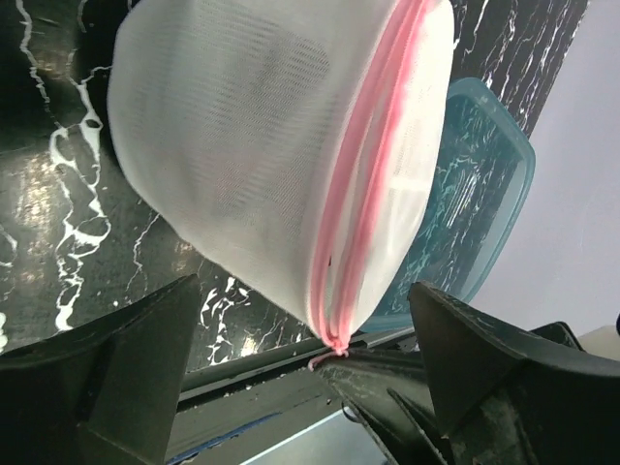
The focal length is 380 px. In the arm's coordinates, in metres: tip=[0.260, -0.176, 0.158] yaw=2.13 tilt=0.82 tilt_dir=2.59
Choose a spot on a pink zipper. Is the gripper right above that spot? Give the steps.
Pink zipper: pixel (403, 24)
Where the gripper would land: (306, 285)
Gap right in the picture ≈ 0.032 m
Gap up in the picture ≈ 0.090 m
Picture right, in the arm's axes = (cos(yaw), sin(yaw)) = (cos(2.13), sin(2.13)) = (-0.531, 0.848)
Picture up, in the arm's axes = (-sin(yaw), cos(yaw)) = (-0.848, -0.531)
Move = gap right · picture right + gap up · picture up = 0.032 · (-0.531, 0.848) + 0.090 · (-0.848, -0.531) = (-0.093, -0.021) m
Goal = tip + move = (0.260, -0.176) + (-0.093, -0.021) = (0.167, -0.197) m
Length of the move = √((-0.093)² + (-0.021)²) = 0.095 m
Lined up (within 0.02 m)? 0.095 ≥ 0.02, so no
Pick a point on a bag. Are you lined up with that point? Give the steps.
Bag: pixel (276, 123)
Where the gripper would land: (306, 285)
Gap right in the picture ≈ 0.005 m (measured in the arm's xy plane; from this camera angle, the point appears left of the landing spot)
Gap up in the picture ≈ 0.058 m
Picture right, in the arm's axes = (cos(yaw), sin(yaw)) = (cos(2.13), sin(2.13)) = (-0.531, 0.848)
Picture up, in the arm's axes = (-sin(yaw), cos(yaw)) = (-0.848, -0.531)
Move = gap right · picture right + gap up · picture up = 0.005 · (-0.531, 0.848) + 0.058 · (-0.848, -0.531) = (-0.052, -0.027) m
Goal = tip + move = (0.260, -0.176) + (-0.052, -0.027) = (0.208, -0.203) m
Length of the move = √((-0.052)² + (-0.027)²) = 0.059 m
Lined up (within 0.02 m)? 0.059 ≥ 0.02, so no
